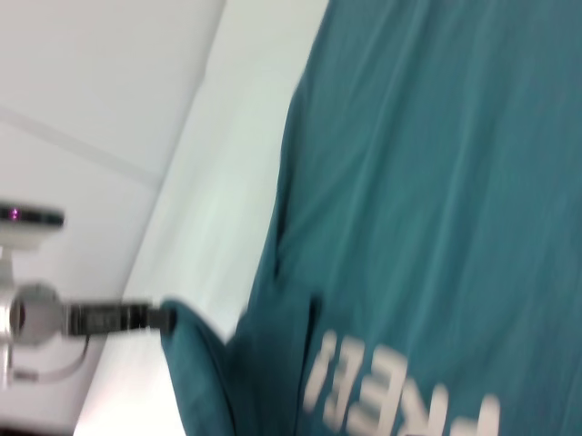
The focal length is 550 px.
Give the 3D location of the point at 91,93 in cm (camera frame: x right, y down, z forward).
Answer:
(-32.1, -20.1, 87.1)

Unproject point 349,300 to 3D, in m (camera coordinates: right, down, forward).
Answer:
(0.039, 0.059, 0.406)

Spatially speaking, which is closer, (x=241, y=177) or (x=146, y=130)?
(x=241, y=177)

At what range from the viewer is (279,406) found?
16.86 inches

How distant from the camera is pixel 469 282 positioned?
0.33 metres

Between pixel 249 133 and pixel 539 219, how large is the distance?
44.6 cm

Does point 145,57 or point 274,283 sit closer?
point 274,283

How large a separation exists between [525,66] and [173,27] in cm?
71.3

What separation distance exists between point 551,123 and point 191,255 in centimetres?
49.6

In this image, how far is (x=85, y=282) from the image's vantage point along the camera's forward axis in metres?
0.89

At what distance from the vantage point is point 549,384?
0.887 feet

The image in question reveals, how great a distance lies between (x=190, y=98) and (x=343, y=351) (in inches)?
26.07

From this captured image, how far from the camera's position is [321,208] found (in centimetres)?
48.4

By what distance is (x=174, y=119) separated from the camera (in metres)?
0.94

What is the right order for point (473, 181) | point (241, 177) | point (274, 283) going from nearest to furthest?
point (473, 181)
point (274, 283)
point (241, 177)

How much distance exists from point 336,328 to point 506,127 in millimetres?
181

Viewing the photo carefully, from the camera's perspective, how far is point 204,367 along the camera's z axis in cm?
42.5

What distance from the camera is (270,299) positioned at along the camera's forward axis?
19.51 inches

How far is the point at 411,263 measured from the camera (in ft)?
1.23

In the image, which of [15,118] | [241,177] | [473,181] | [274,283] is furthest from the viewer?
[15,118]

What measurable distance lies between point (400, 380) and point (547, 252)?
0.383 feet

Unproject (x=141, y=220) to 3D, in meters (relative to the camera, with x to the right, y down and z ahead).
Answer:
(-0.260, -0.001, 0.928)
